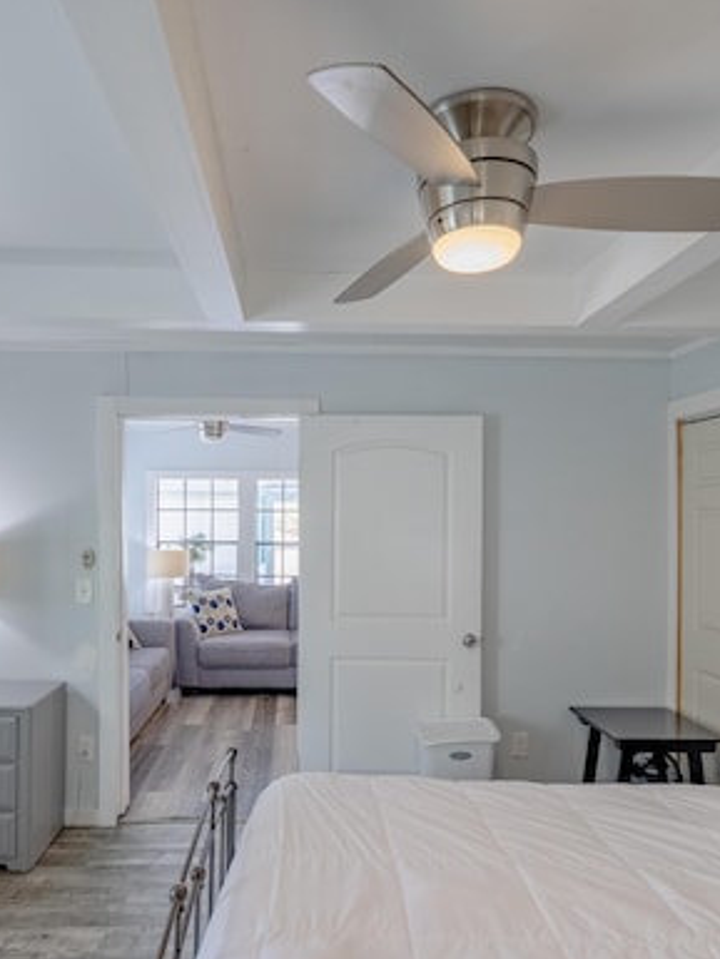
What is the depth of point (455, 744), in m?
3.17
